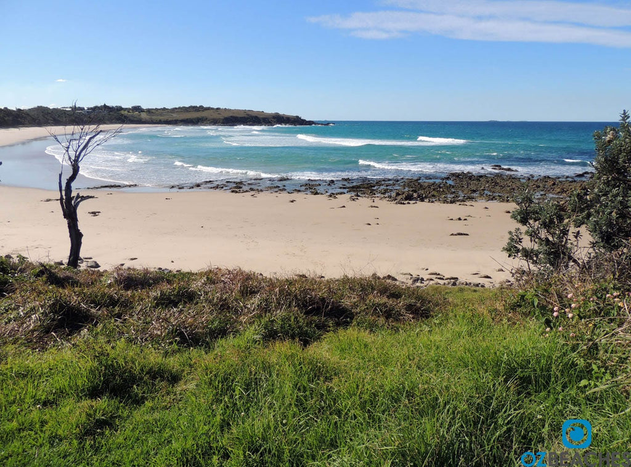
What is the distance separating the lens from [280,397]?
301 cm

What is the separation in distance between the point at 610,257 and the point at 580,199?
1.35 metres

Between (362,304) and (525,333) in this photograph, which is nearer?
(525,333)

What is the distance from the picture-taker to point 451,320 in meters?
4.72

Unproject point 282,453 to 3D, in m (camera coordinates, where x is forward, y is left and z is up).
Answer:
(2.57, 0.19, -1.24)

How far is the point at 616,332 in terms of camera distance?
320cm

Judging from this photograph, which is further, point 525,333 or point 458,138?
point 458,138

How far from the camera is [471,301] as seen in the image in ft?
20.4

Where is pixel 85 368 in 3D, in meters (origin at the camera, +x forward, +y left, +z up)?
(3.38, 1.71, -1.00)

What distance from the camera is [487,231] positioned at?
13.4 m

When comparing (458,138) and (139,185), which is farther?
(458,138)

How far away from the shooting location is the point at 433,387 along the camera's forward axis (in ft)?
9.51

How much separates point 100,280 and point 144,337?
2300 mm

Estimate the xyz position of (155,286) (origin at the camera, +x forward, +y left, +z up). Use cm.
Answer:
(576, 203, -68)

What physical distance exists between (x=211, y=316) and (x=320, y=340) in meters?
1.17

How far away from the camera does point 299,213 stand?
639 inches

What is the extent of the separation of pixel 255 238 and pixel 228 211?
15.4ft

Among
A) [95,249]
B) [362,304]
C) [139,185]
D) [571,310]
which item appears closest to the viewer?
[571,310]

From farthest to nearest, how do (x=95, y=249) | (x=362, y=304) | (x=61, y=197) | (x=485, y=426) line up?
(x=95, y=249), (x=61, y=197), (x=362, y=304), (x=485, y=426)

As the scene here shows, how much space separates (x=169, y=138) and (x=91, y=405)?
57.7 metres

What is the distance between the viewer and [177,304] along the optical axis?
530 centimetres

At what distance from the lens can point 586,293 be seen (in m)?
3.74

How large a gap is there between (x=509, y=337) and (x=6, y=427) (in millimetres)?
3580
